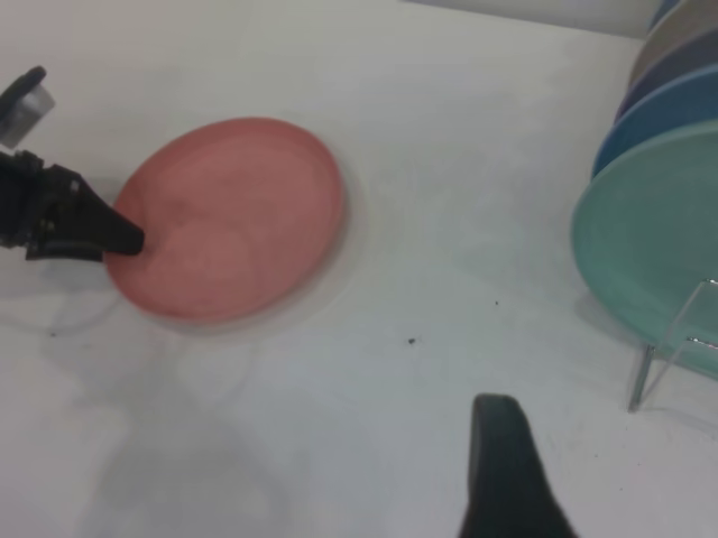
closest to lens, the spot at pixel [638, 448] or the spot at pixel [521, 178]: the spot at pixel [638, 448]
viewer distance to the spot at pixel [171, 122]: 65.7 centimetres
the spot at pixel [71, 307] distance from viewpoint: 56.0 centimetres
more remote of the spot at pixel [237, 378] and the spot at pixel [692, 362]: the spot at pixel [237, 378]
the spot at pixel [72, 442] observed depth: 49.3 centimetres
Distance (the spot at pixel [237, 378], the spot at pixel [71, 307]): 16.8 centimetres
3D dist the spot at pixel [521, 178] to the spot at pixel [638, 448]: 22.1 centimetres
